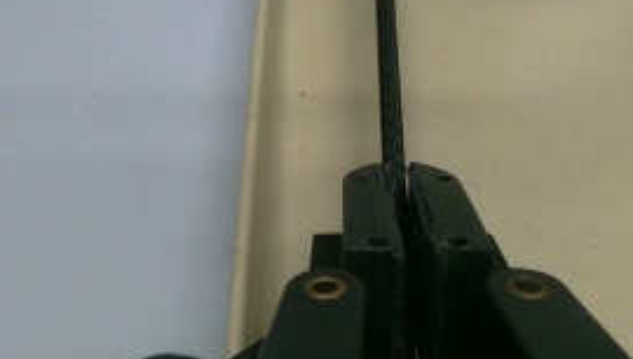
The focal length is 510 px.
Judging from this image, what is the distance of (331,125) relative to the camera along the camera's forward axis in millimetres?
135

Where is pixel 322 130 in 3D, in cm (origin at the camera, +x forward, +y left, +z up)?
(13.4, -0.2, 1.3)

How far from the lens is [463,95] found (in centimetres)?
14.4

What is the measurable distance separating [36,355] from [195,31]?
0.099 metres

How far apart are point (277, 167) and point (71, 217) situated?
49mm

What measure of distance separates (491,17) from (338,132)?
0.073 metres

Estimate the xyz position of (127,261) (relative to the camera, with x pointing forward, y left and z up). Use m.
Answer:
(0.114, 0.041, -0.018)

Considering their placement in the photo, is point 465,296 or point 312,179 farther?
point 312,179

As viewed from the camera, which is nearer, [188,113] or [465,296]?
[465,296]

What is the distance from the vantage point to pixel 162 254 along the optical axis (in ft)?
0.379

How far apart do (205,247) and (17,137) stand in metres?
0.059

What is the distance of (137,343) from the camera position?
104 millimetres

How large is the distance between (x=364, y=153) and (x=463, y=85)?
0.041 metres

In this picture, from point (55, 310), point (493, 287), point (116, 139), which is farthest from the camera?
point (116, 139)

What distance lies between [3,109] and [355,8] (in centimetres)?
10.5

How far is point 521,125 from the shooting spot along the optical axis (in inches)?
5.44

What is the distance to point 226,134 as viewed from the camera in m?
0.135

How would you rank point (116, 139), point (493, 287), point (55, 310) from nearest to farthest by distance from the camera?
point (493, 287) → point (55, 310) → point (116, 139)

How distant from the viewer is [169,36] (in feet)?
0.514

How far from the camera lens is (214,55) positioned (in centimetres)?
15.2

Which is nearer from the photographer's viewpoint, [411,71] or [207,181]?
[207,181]

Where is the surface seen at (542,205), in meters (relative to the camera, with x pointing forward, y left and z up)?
(0.124, -0.056, -0.006)

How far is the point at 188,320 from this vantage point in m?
0.107
